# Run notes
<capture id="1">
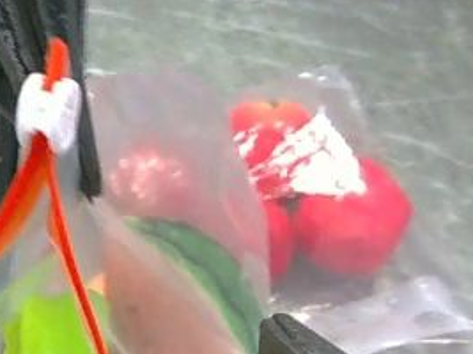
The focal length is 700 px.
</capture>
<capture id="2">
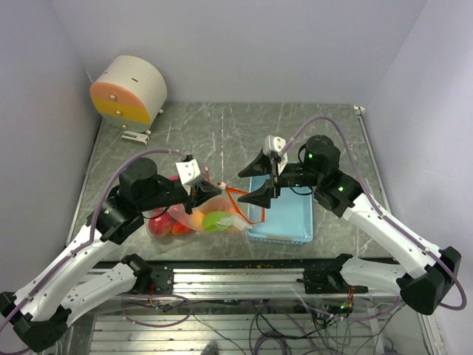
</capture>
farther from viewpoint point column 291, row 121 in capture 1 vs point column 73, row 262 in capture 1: point column 291, row 121 in capture 1
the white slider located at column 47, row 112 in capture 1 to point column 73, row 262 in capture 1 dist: 4 cm
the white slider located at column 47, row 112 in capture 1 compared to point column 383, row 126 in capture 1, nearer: the white slider located at column 47, row 112 in capture 1
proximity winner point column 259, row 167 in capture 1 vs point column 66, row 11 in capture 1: point column 66, row 11 in capture 1
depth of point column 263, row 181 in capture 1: 48 cm
